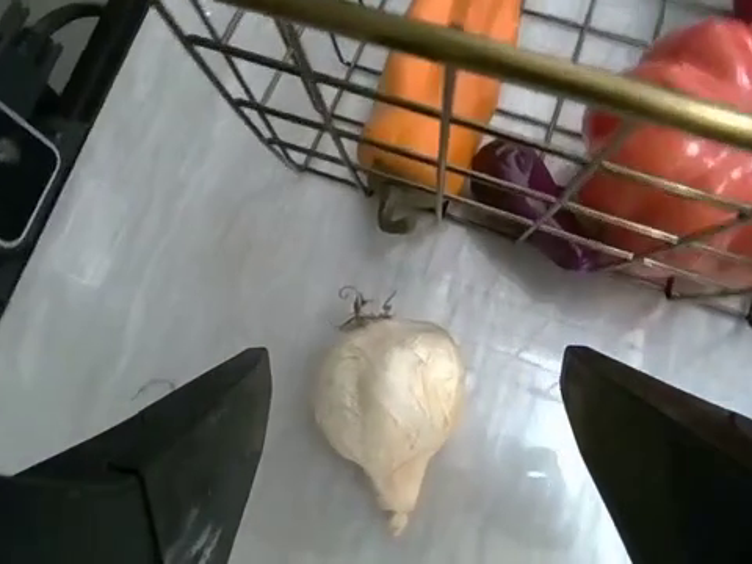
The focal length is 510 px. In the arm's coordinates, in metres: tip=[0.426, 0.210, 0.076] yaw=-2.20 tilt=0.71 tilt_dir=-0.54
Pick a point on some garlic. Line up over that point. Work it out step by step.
Garlic: pixel (389, 397)
Where the gripper would land: (411, 388)
Error right in the picture ≈ -0.006 m
Error up in the picture ≈ -0.002 m
Picture right, in the arm's axes = (cos(yaw), sin(yaw)) = (cos(-2.20), sin(-2.20)) = (-0.589, -0.808)
Picture up, in the arm's axes = (-sin(yaw), cos(yaw)) = (0.808, -0.589)
Move = error right × picture right + error up × picture up = -0.006 × (-0.589, -0.808) + (-0.002) × (0.808, -0.589) = (0.002, 0.006) m
Goal = tip + move = (0.426, 0.210) + (0.002, 0.006) = (0.428, 0.216) m
Length of the move = √(0.002² + 0.006²) = 0.006 m
Lined up before the move (within 0.02 m)? 0.006 < 0.02, so yes
